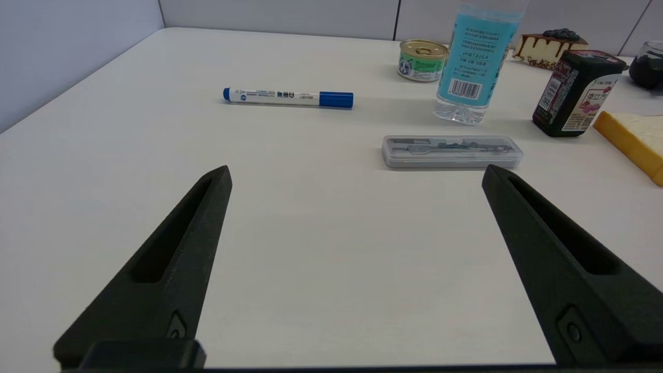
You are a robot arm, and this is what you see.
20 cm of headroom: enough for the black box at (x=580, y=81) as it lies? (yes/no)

yes

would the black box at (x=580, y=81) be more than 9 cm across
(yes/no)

no

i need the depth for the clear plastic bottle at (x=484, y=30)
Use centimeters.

30.4

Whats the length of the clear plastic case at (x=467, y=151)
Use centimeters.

12.9

